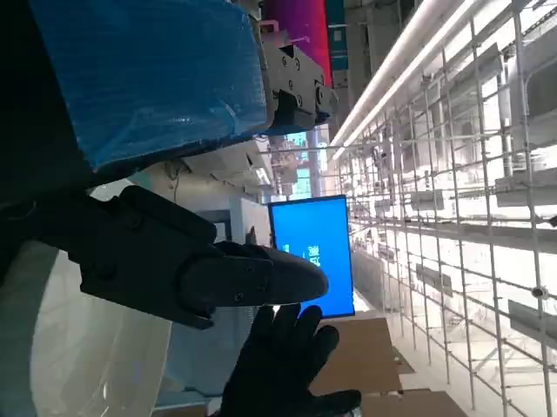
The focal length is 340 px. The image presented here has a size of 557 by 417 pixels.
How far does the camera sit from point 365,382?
13.206 ft

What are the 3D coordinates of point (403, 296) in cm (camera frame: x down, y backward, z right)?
(142.8, -563.7, 208.9)

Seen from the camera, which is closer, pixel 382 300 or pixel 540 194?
pixel 540 194

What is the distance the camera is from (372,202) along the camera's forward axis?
6107 millimetres

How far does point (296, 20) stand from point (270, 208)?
46.05 inches

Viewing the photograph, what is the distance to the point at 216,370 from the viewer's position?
3.957 ft

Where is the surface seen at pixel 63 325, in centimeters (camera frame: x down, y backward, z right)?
(10.1, -29.6, -18.7)

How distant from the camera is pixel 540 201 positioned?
3.079 metres

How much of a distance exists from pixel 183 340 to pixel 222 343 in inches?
5.87

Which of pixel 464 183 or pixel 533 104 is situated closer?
pixel 533 104

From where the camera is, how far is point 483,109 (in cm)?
377.7

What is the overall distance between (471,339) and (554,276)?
5.352ft

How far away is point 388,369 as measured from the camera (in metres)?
4.183

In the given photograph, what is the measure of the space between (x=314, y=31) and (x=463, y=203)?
3298 millimetres

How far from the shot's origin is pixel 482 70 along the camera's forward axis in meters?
3.760

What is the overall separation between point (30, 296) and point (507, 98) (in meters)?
4.234

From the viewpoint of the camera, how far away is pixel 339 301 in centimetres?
161.0

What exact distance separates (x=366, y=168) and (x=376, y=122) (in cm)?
80.0

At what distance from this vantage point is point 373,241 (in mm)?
6268

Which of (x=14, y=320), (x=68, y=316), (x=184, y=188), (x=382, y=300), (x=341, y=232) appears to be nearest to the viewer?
(x=14, y=320)

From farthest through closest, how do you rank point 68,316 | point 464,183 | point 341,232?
point 464,183 > point 341,232 > point 68,316

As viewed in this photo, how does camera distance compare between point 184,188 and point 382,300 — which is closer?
point 184,188

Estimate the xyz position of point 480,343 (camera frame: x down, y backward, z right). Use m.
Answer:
(1.626, -4.125, 2.484)
